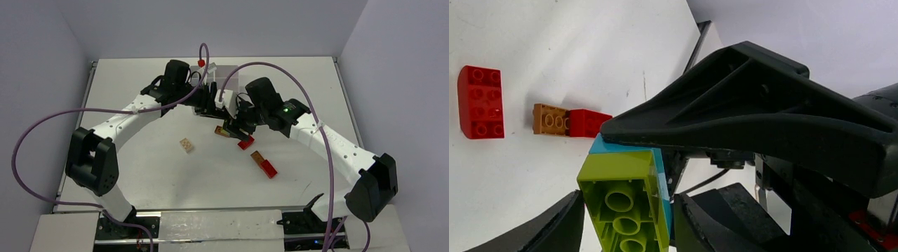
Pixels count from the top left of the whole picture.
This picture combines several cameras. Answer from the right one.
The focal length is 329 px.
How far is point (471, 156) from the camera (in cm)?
29.7
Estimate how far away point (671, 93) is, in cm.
16.3
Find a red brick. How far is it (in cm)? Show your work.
Pixel: (481, 101)
Edge pixels: (478, 66), (483, 138)
Span in pixels = √((483 − 478)² + (138 − 66)²) = 72 px
Physical span ≈ 6.2 cm
Depth = focal length × physical span / span in pixels = 329 × 6.2 / 72 = 28.3 cm
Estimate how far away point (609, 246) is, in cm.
17.0
